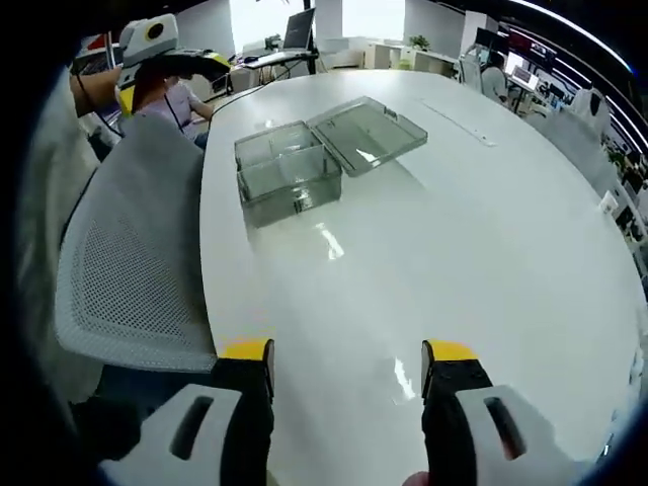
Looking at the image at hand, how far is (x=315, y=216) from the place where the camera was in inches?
9.81

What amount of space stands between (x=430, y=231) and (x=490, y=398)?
0.21 meters

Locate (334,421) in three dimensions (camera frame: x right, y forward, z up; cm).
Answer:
(-0.5, 13.2, -14.6)

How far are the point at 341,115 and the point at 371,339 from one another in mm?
323

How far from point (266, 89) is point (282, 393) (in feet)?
2.87

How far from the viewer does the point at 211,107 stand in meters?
0.90

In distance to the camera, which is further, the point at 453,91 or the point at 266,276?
the point at 453,91

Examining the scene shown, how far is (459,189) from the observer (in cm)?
27.6

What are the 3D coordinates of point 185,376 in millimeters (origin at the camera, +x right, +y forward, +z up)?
(-139, 126, -117)

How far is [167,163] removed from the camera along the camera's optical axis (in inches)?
10.20

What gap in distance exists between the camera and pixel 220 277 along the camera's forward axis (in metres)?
0.21

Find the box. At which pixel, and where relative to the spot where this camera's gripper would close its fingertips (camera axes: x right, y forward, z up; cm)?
(290, 172), offset (-7.6, 12.9, 14.9)

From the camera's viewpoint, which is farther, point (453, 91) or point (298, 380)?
point (453, 91)

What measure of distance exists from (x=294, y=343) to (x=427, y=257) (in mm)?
160

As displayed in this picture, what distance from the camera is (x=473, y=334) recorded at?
0.17 metres

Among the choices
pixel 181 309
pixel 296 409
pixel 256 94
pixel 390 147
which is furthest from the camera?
pixel 256 94

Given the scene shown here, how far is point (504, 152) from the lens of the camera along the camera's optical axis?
360 mm

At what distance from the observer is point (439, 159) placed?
31.7 cm
